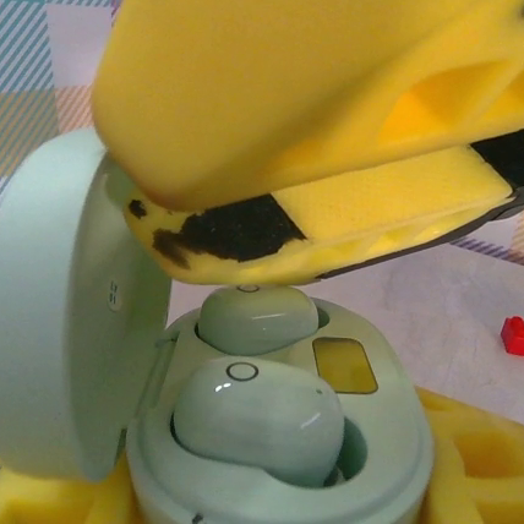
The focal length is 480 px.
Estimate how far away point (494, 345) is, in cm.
44.4
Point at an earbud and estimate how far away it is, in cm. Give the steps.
Location: (271, 416)
Edge pixels: (182, 391), (342, 440)
Apparent size = sqrt((342 - 182)**2 + (440 - 391)**2) = 167 px
True size ~ 2.1 cm
Distance from the camera = focal length * true size / apparent size = 480 * 2.1 / 167 = 6.0 cm
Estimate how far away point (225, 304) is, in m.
0.08
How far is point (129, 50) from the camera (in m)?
0.04
